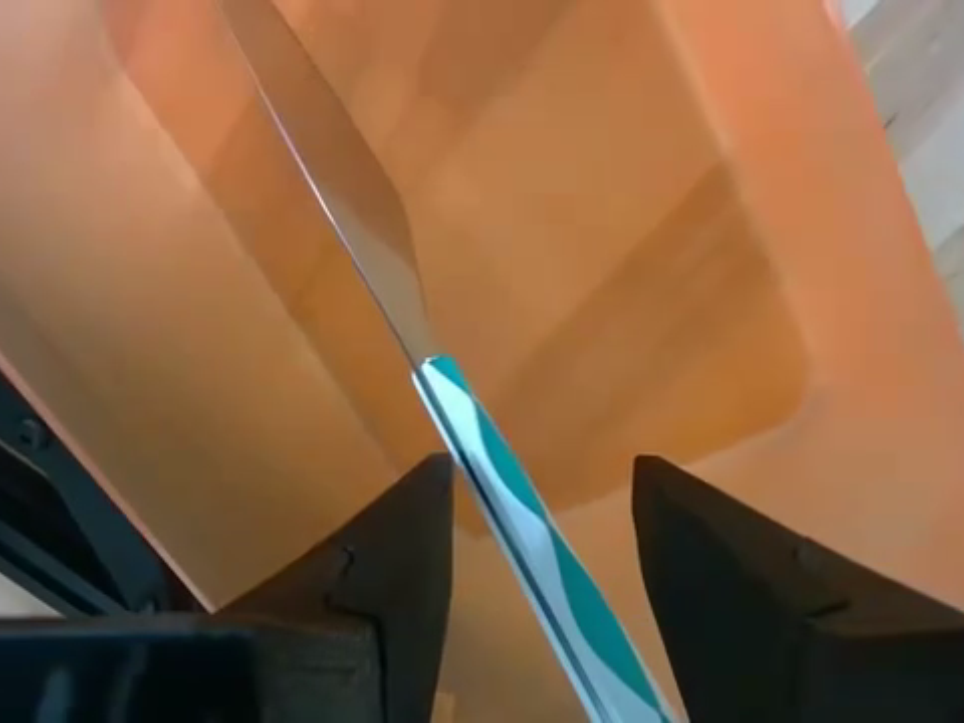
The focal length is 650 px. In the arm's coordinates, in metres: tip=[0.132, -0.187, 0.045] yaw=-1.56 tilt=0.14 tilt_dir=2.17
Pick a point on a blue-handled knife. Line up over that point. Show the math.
Blue-handled knife: at (511, 505)
Where the gripper would land: (545, 481)
Error right in the picture ≈ -0.006 m
Error up in the picture ≈ -0.002 m
Picture right, in the arm's axes = (cos(yaw), sin(yaw)) = (cos(-1.56), sin(-1.56)) = (0.011, -1.000)
Picture up, in the arm's axes = (-sin(yaw), cos(yaw)) = (1.000, 0.011)
Move = error right × picture right + error up × picture up = -0.006 × (0.011, -1.000) + (-0.002) × (1.000, 0.011) = (-0.002, 0.006) m
New position = tip + move = (0.132, -0.187) + (-0.002, 0.006) = (0.130, -0.181) m
Distance to move = √((-0.002)² + 0.006²) = 0.006 m
Lined up before the move (within 0.02 m)? 0.006 < 0.02, so yes
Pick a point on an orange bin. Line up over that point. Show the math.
Orange bin: at (641, 242)
Where the gripper would land: (545, 481)
Error right in the picture ≈ 0.018 m
Error up in the picture ≈ 0.027 m
Picture right, in the arm's axes = (cos(yaw), sin(yaw)) = (cos(-1.56), sin(-1.56)) = (0.011, -1.000)
Picture up, in the arm's axes = (-sin(yaw), cos(yaw)) = (1.000, 0.011)
Move = error right × picture right + error up × picture up = 0.018 × (0.011, -1.000) + 0.027 × (1.000, 0.011) = (0.027, -0.018) m
New position = tip + move = (0.132, -0.187) + (0.027, -0.018) = (0.159, -0.205) m
Distance to move = √(0.027² + (-0.018)²) = 0.032 m
Lined up before the move (within 0.02 m)? 0.032 ≥ 0.02, so no
